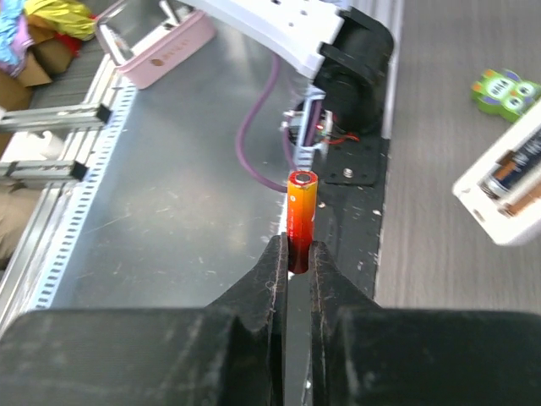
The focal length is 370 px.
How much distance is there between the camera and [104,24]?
74.4 centimetres

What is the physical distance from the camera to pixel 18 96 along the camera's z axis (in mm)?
2366

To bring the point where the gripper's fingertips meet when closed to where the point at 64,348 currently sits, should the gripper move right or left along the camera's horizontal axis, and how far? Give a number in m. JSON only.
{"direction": "left", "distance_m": 0.030}

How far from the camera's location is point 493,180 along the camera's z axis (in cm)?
14.6

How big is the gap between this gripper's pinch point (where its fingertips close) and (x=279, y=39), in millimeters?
288

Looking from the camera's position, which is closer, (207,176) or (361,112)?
(361,112)

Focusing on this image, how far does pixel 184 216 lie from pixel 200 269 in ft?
0.29

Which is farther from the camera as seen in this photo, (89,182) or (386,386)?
(89,182)

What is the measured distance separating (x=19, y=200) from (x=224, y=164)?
1.453 feet

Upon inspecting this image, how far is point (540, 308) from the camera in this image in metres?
0.33

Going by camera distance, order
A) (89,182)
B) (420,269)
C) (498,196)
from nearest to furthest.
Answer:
(498,196) < (420,269) < (89,182)

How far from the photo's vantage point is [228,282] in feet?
1.53

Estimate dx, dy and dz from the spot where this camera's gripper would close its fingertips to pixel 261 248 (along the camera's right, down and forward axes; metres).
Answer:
(-0.022, 0.040, 0.320)

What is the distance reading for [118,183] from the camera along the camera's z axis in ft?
2.03

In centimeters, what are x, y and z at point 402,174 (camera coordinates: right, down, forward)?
(16.3, -3.5, 43.6)

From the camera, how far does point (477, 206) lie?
153 millimetres

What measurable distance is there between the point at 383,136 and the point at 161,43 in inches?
16.45

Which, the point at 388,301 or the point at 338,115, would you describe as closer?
the point at 388,301

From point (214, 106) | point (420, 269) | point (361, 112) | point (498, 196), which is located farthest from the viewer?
point (214, 106)

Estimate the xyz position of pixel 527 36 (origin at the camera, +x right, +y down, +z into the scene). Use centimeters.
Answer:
(33.5, -21.7, 44.2)

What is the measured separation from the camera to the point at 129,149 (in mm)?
641

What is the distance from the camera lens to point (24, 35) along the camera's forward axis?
2.15 meters

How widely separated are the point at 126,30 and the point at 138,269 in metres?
0.51

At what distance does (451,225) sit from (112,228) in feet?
1.58

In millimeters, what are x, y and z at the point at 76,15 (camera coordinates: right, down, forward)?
(-1152, -1121, 2298)

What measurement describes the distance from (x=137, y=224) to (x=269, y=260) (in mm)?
494

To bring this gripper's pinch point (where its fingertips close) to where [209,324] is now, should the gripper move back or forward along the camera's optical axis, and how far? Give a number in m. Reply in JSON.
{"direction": "back", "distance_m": 0.114}
